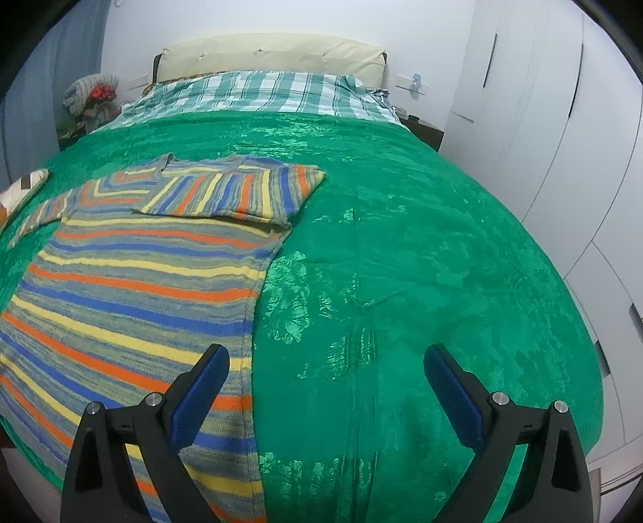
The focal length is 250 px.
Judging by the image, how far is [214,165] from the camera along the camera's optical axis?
1.172 ft

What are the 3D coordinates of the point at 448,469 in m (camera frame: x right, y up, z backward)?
(0.082, -0.128, -0.112)

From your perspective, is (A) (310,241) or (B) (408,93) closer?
(A) (310,241)

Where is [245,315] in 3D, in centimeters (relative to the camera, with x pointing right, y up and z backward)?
(-5.6, -2.7, -16.7)

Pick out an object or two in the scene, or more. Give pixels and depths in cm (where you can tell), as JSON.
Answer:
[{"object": "cream headboard", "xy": [269, 54]}, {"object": "checked sheet", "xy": [257, 94], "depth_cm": 105.2}, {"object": "green bedspread", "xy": [401, 261], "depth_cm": 24.4}, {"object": "striped knit sweater", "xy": [132, 282], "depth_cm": 17.3}]

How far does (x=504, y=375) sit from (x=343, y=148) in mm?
497

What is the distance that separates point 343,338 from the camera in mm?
174

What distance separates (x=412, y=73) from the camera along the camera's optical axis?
1.291 meters

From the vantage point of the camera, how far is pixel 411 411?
142mm

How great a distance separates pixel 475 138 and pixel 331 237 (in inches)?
64.57

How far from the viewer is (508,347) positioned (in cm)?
18.2

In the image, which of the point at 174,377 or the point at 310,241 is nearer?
the point at 174,377

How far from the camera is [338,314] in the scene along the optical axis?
18.9 cm

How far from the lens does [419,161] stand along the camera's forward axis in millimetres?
500

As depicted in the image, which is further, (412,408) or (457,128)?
(457,128)

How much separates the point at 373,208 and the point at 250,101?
1.183 meters

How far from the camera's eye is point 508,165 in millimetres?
952

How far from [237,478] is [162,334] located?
0.362ft
